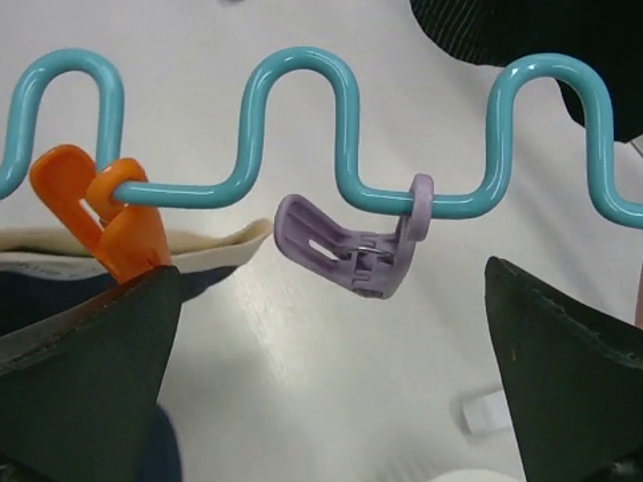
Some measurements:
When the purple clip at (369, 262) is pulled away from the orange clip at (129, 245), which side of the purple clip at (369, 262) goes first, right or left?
right
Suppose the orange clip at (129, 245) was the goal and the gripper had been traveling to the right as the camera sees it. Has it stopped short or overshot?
overshot
